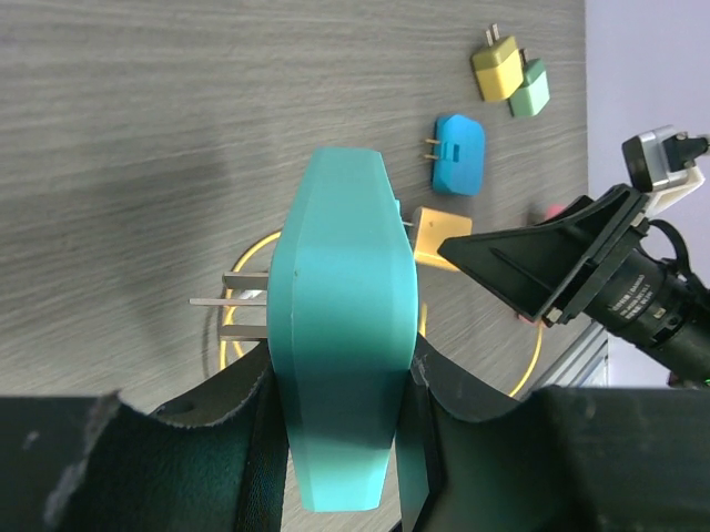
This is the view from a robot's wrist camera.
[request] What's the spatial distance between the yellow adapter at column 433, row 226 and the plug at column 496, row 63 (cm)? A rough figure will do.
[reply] Around 16 cm.
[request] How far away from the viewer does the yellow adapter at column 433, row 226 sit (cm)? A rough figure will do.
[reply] Around 34 cm.
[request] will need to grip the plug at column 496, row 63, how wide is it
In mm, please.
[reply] Best guess: 44 mm.
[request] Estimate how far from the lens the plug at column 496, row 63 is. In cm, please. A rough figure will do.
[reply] 37 cm from the camera.
